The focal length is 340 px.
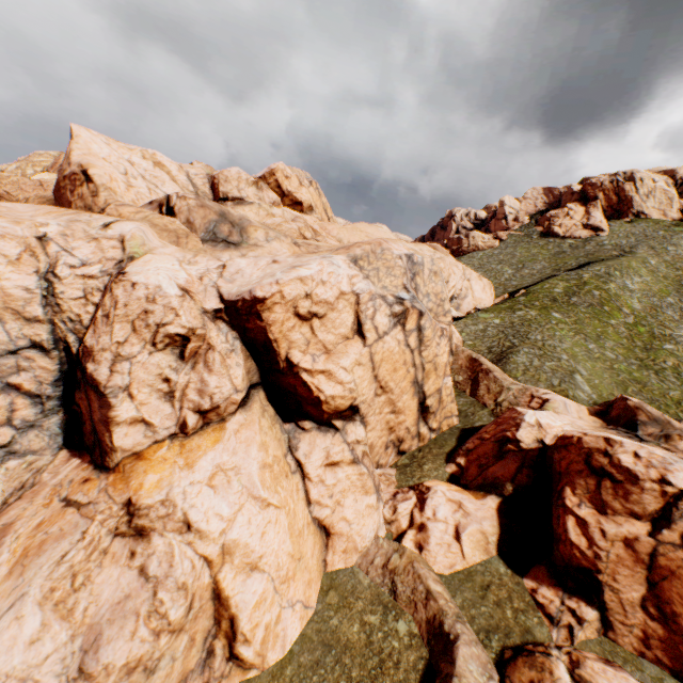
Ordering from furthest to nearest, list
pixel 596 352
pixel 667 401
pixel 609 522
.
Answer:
pixel 596 352 → pixel 667 401 → pixel 609 522

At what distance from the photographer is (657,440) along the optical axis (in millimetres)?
23172

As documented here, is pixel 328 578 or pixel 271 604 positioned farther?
pixel 328 578

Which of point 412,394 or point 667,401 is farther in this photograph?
point 667,401

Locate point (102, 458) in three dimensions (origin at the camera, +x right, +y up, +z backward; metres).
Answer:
(-11.95, -5.85, -17.11)

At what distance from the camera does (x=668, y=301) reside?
45.7 metres

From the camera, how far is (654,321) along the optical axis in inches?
1661

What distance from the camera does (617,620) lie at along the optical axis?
1430 cm

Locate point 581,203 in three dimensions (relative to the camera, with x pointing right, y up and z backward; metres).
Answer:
(55.25, 31.87, -78.75)

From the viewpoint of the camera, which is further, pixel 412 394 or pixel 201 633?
pixel 412 394

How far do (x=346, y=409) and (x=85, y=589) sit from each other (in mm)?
13307

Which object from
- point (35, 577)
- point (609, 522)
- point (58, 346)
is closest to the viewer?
point (35, 577)

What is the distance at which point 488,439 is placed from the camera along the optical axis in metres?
24.2

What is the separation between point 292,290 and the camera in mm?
18641

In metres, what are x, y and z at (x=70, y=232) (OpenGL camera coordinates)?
(-16.76, 6.78, -21.16)

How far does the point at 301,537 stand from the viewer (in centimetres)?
1722

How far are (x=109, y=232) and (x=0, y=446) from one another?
535 inches

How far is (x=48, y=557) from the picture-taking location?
1299 centimetres

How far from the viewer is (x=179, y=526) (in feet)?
47.1

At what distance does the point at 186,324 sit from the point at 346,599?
1567 cm

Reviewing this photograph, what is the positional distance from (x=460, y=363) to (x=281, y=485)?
79.5ft

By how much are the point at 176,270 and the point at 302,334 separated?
29.1 feet

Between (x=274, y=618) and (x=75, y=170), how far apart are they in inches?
1322
